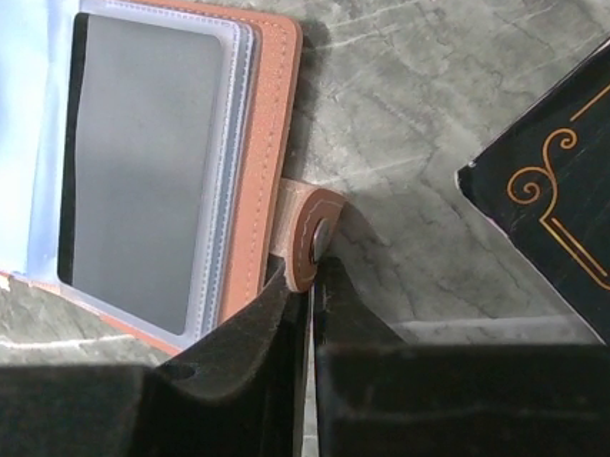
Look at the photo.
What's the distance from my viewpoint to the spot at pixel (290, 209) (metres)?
0.154 metres.

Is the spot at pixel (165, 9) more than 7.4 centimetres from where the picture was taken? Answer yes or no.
Yes.

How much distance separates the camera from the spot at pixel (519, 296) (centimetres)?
13.2 centimetres.

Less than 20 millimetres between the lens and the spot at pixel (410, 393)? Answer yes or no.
No.

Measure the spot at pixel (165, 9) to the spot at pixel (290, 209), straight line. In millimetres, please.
64 millimetres.

